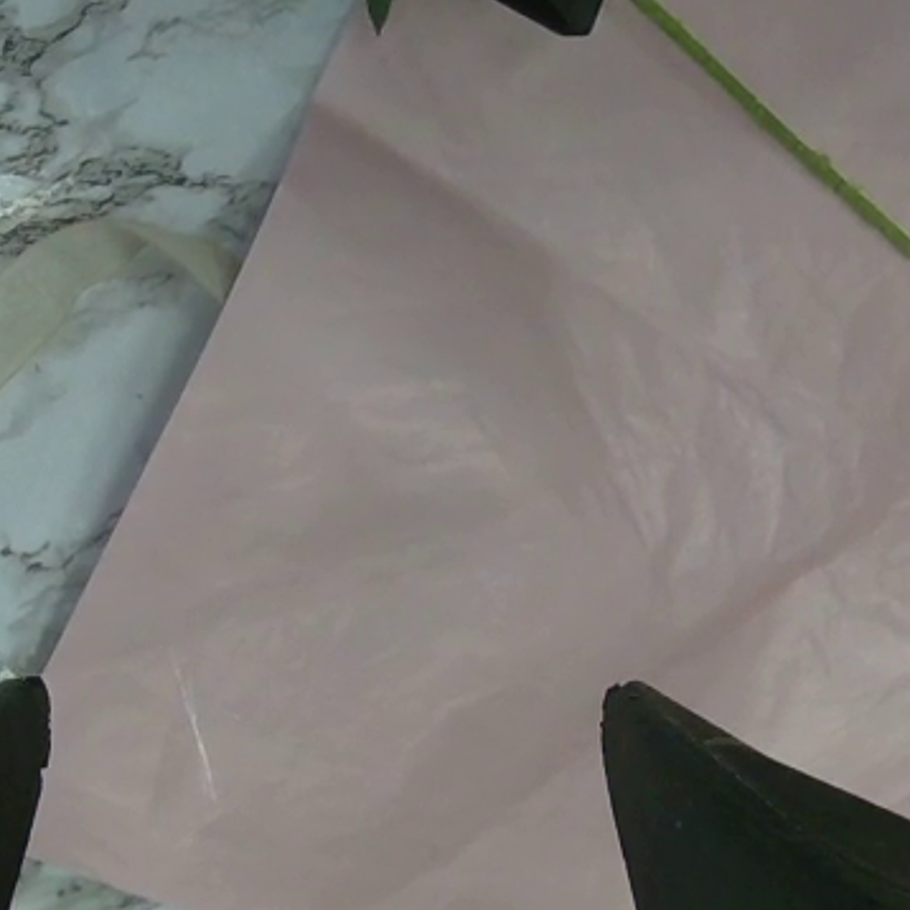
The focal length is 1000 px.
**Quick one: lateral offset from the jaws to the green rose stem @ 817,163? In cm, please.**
Something like 17.3 centimeters to the right.

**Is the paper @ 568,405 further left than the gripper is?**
No

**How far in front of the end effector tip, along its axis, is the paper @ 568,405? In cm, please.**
About 20.1 centimeters along the axis.

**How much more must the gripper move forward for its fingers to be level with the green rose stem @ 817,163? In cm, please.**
Looks like 26.6 centimeters.

